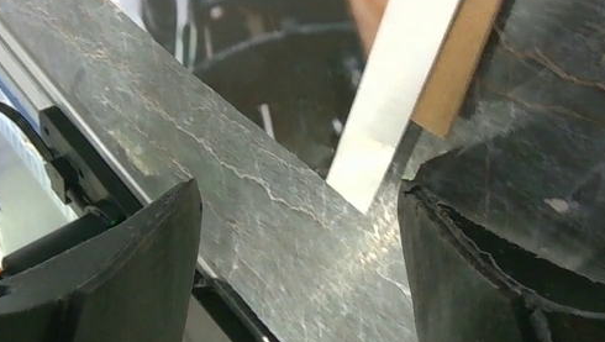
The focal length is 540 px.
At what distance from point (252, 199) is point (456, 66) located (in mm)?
115

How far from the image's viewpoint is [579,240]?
12.3 centimetres

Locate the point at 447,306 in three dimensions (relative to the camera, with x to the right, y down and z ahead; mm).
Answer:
(28, 26, 104)

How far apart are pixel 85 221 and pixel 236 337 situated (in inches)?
4.20

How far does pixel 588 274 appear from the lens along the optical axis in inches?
4.94

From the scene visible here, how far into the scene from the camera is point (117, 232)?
0.348ft

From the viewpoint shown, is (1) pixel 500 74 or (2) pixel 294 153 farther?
(2) pixel 294 153

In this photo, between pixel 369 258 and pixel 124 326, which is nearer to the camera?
pixel 124 326

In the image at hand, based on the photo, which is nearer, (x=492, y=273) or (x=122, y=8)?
(x=492, y=273)

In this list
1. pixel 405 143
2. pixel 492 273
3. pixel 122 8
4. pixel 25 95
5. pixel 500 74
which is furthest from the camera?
pixel 25 95

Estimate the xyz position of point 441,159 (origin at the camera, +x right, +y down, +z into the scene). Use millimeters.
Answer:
(36, -3, 140)

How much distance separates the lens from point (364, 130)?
0.487 feet

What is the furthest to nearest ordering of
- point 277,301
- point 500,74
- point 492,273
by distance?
1. point 277,301
2. point 500,74
3. point 492,273

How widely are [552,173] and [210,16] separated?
0.116 m

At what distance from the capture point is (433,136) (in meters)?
0.138

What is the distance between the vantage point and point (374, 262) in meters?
0.179

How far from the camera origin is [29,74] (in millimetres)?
340

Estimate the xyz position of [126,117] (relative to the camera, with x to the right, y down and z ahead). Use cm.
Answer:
(-8.8, -2.7, 26.7)

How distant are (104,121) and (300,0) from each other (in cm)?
18.0

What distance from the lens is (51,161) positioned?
1.068 ft

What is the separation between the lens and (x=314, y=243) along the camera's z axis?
0.198 meters

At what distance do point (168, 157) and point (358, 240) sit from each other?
0.372 ft

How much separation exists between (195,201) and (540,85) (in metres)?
0.088
